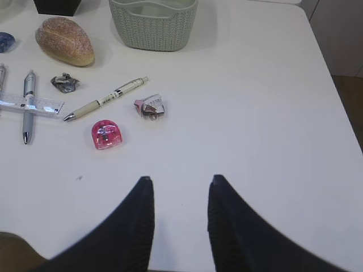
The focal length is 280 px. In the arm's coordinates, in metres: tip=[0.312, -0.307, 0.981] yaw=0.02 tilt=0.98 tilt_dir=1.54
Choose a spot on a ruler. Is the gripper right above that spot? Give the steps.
Ruler: pixel (31, 104)
Going straight down, the gripper lands at: (164, 254)
Error right in the picture ≈ -0.195 m
Error up in the picture ≈ 0.204 m
Picture right, in the arm's axes = (cos(yaw), sin(yaw)) = (cos(0.02), sin(0.02)) = (1.000, 0.020)
Picture up, in the arm's axes = (-sin(yaw), cos(yaw)) = (-0.020, 1.000)
Move = error right * picture right + error up * picture up = -0.195 * (1.000, 0.020) + 0.204 * (-0.020, 1.000) = (-0.199, 0.200) m
Goal = tip + move = (0.312, -0.307) + (-0.199, 0.200) = (0.113, -0.107) m
Length of the move = sqrt((-0.199)^2 + 0.200^2) = 0.282 m
Lined up (within 0.02 m)? 0.282 >= 0.02, so no
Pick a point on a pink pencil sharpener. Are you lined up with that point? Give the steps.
Pink pencil sharpener: pixel (107, 135)
Going straight down, the gripper lands at: (164, 254)
Error right in the picture ≈ -0.079 m
Error up in the picture ≈ 0.147 m
Picture right, in the arm's axes = (cos(yaw), sin(yaw)) = (cos(0.02), sin(0.02)) = (1.000, 0.020)
Picture up, in the arm's axes = (-sin(yaw), cos(yaw)) = (-0.020, 1.000)
Move = error right * picture right + error up * picture up = -0.079 * (1.000, 0.020) + 0.147 * (-0.020, 1.000) = (-0.082, 0.145) m
Goal = tip + move = (0.312, -0.307) + (-0.082, 0.145) = (0.230, -0.162) m
Length of the move = sqrt((-0.082)^2 + 0.145^2) = 0.167 m
Lined up (within 0.02 m)? 0.167 >= 0.02, so no
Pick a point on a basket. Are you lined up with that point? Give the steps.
Basket: pixel (154, 25)
Going straight down, the gripper lands at: (164, 254)
Error right in the picture ≈ -0.022 m
Error up in the picture ≈ 0.347 m
Picture right, in the arm's axes = (cos(yaw), sin(yaw)) = (cos(0.02), sin(0.02)) = (1.000, 0.020)
Picture up, in the arm's axes = (-sin(yaw), cos(yaw)) = (-0.020, 1.000)
Move = error right * picture right + error up * picture up = -0.022 * (1.000, 0.020) + 0.347 * (-0.020, 1.000) = (-0.029, 0.347) m
Goal = tip + move = (0.312, -0.307) + (-0.029, 0.347) = (0.283, 0.040) m
Length of the move = sqrt((-0.029)^2 + 0.347^2) = 0.348 m
Lined up (within 0.02 m)? 0.348 >= 0.02, so no
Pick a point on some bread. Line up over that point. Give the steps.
Bread: pixel (64, 41)
Going straight down, the gripper lands at: (164, 254)
Error right in the picture ≈ -0.161 m
Error up in the picture ≈ 0.307 m
Picture right, in the arm's axes = (cos(yaw), sin(yaw)) = (cos(0.02), sin(0.02)) = (1.000, 0.020)
Picture up, in the arm's axes = (-sin(yaw), cos(yaw)) = (-0.020, 1.000)
Move = error right * picture right + error up * picture up = -0.161 * (1.000, 0.020) + 0.307 * (-0.020, 1.000) = (-0.167, 0.304) m
Goal = tip + move = (0.312, -0.307) + (-0.167, 0.304) = (0.145, -0.003) m
Length of the move = sqrt((-0.167)^2 + 0.304^2) = 0.347 m
Lined up before moving (within 0.02 m)? 0.347 >= 0.02, so no
